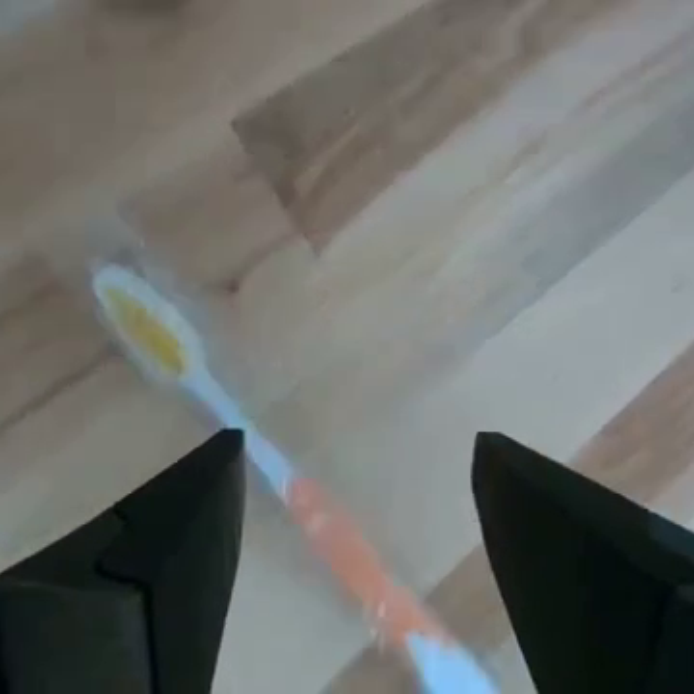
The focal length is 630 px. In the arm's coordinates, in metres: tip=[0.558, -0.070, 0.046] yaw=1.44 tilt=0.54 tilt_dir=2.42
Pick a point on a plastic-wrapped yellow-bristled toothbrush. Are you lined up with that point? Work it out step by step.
Plastic-wrapped yellow-bristled toothbrush: pixel (160, 340)
Spot straight below the gripper: (278, 438)
Offset right in the picture ~ -0.029 m
Offset up in the picture ~ 0.023 m
Picture right, in the arm's axes = (cos(yaw), sin(yaw)) = (cos(1.44), sin(1.44)) = (0.130, 0.991)
Picture up, in the arm's axes = (-sin(yaw), cos(yaw)) = (-0.991, 0.130)
Move = offset right * picture right + offset up * picture up = -0.029 * (0.130, 0.991) + 0.023 * (-0.991, 0.130) = (-0.027, -0.026) m
Goal = tip + move = (0.558, -0.070) + (-0.027, -0.026) = (0.531, -0.096) m
Length of the move = sqrt((-0.027)**2 + (-0.026)**2) = 0.037 m
Lined up (within 0.02 m)? 0.037 >= 0.02, so no
